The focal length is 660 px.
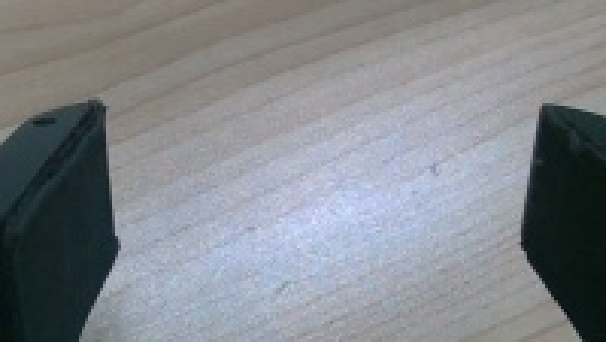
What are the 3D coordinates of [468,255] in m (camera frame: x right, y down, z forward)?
(0.038, 0.019, 0.153)

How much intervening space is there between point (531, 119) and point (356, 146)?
5.2cm

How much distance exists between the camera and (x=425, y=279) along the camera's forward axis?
0.485 feet

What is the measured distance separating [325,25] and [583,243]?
0.340 feet

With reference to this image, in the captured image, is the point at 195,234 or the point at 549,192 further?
the point at 195,234

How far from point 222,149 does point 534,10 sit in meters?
0.110

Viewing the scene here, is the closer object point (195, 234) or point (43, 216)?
point (43, 216)

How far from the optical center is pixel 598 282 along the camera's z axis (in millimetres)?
89

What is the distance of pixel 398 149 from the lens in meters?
0.163

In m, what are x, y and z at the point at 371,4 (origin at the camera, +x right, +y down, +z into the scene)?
(0.019, -0.047, 0.185)

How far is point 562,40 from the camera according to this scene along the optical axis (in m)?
0.196

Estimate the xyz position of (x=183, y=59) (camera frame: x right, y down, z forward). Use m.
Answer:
(-0.030, -0.028, 0.161)

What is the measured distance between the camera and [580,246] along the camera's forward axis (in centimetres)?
9.3

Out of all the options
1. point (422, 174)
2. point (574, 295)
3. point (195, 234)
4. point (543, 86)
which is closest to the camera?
point (574, 295)

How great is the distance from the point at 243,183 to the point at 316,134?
0.91 inches

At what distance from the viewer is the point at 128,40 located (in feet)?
0.525

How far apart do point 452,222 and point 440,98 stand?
3.6 centimetres

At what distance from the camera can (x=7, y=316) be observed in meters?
0.071

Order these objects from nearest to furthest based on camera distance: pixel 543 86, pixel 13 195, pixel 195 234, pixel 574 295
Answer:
pixel 13 195 → pixel 574 295 → pixel 195 234 → pixel 543 86

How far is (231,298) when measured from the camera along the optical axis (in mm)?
136

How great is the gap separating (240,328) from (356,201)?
0.133 ft

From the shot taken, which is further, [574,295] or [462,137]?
[462,137]

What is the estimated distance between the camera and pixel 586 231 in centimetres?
9.2
